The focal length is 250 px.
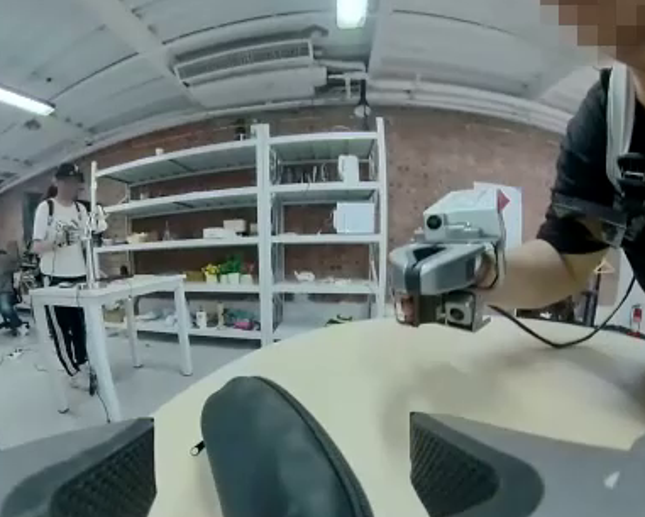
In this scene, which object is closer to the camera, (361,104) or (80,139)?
(361,104)

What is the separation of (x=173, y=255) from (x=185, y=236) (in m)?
0.27

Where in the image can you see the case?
(278, 499)

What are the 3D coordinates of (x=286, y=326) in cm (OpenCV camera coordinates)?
(-34.9, 67.6, 247.2)

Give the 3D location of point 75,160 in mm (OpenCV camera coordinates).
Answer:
(-3696, -1686, 2822)

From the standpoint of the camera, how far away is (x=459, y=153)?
8.992ft

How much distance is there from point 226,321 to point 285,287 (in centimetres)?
74.7

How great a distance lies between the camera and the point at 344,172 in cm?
220.9

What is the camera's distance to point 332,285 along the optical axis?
224.7cm

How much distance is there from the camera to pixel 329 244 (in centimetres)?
276.4

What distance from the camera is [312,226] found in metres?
2.74

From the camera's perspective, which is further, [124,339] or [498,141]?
[498,141]

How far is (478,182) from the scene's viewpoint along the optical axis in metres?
2.75

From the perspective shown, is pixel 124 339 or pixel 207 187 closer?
pixel 124 339

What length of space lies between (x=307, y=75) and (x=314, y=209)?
132.3cm

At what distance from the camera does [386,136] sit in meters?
2.74

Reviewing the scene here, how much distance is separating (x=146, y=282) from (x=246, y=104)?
7.604 feet

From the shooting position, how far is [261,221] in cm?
213.6
